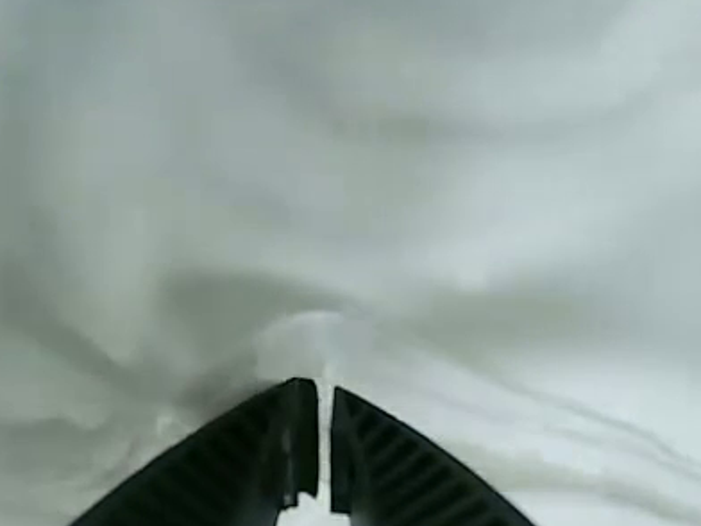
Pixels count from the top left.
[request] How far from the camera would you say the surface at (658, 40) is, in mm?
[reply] 128 mm, roughly.
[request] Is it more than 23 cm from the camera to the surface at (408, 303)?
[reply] No.
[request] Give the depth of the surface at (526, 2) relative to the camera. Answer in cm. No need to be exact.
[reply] Somewhere near 13 cm.
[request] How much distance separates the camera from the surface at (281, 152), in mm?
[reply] It's roughly 132 mm from the lens.
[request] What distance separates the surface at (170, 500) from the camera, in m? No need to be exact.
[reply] It's about 0.10 m away.
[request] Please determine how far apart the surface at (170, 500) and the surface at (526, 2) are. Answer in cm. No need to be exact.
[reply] 9 cm or so.
